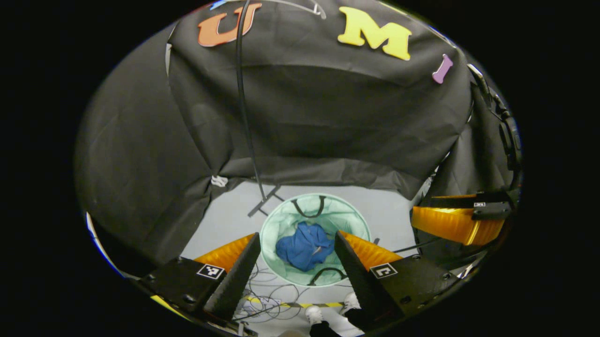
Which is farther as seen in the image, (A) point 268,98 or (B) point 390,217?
(B) point 390,217

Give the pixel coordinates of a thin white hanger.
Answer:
(300, 4)

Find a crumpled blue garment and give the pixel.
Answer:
(304, 245)

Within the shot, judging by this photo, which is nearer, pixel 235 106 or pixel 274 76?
pixel 274 76

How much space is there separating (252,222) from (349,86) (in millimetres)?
944

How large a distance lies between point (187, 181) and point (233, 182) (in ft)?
1.070

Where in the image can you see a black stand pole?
[245,117]

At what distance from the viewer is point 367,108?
0.560m

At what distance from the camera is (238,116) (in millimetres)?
638

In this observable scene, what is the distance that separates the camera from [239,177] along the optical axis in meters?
0.978

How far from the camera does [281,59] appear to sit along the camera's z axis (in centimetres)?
40.1

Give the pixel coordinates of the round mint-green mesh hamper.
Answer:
(281, 219)

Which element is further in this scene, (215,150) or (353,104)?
(215,150)

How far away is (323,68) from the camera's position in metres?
0.429

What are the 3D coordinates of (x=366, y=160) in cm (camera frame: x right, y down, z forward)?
(40.0, -8.2, 82.7)

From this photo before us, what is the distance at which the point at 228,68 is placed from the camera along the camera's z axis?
42.6cm

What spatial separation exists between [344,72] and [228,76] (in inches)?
18.61

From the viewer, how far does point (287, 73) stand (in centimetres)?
45.1

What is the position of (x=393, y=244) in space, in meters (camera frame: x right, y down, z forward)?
(0.543, 0.472, 0.647)

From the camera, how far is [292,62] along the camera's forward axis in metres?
0.410

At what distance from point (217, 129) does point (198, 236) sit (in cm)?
76.7
